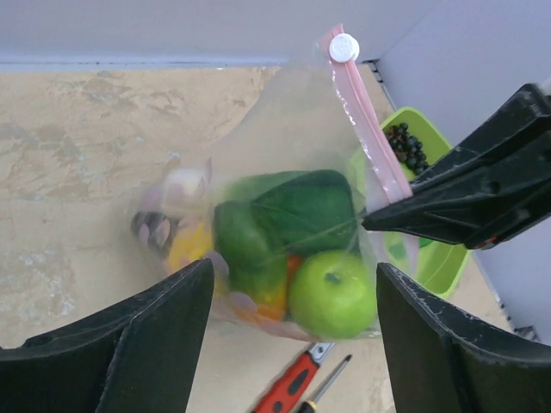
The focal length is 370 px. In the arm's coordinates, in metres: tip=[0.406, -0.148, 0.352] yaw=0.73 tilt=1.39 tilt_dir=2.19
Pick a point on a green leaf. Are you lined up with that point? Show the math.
Green leaf: pixel (300, 211)
Going straight down, the gripper lands at: (140, 364)
Gap right in the picture ≈ 0.049 m
Gap up in the picture ≈ 0.082 m
Picture right, in the arm's axes = (cos(yaw), sin(yaw)) = (cos(0.73), sin(0.73)) = (0.745, 0.667)
Picture up, in the arm's axes = (-sin(yaw), cos(yaw)) = (-0.667, 0.745)
Move = gap right · picture right + gap up · picture up = 0.049 · (0.745, 0.667) + 0.082 · (-0.667, 0.745) = (-0.018, 0.094) m
New position = tip + move = (0.406, -0.148) + (-0.018, 0.094) = (0.388, -0.054) m
Distance to move = √((-0.018)² + 0.094²) = 0.096 m
Lined up (within 0.02 m)? 0.096 ≥ 0.02, so no
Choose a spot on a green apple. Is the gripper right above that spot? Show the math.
Green apple: pixel (334, 292)
Going straight down, the gripper lands at: (140, 364)
Gap right in the picture ≈ 0.092 m
Gap up in the picture ≈ 0.033 m
Picture right, in the arm's axes = (cos(yaw), sin(yaw)) = (cos(0.73), sin(0.73)) = (0.745, 0.667)
Picture up, in the arm's axes = (-sin(yaw), cos(yaw)) = (-0.667, 0.745)
Move = gap right · picture right + gap up · picture up = 0.092 · (0.745, 0.667) + 0.033 · (-0.667, 0.745) = (0.047, 0.086) m
New position = tip + move = (0.406, -0.148) + (0.047, 0.086) = (0.453, -0.062) m
Distance to move = √(0.047² + 0.086²) = 0.098 m
Lined up (within 0.02 m)? 0.098 ≥ 0.02, so no
